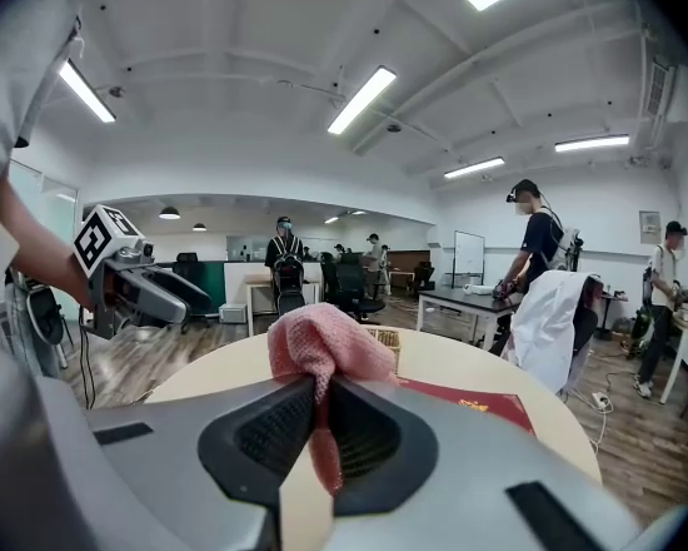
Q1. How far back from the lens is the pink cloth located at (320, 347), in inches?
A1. 4.0

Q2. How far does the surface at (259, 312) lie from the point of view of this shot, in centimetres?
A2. 300.3

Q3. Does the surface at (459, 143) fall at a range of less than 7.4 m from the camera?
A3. Yes.

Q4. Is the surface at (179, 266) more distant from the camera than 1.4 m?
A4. Yes.

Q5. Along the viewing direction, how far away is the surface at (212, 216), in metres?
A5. 4.025

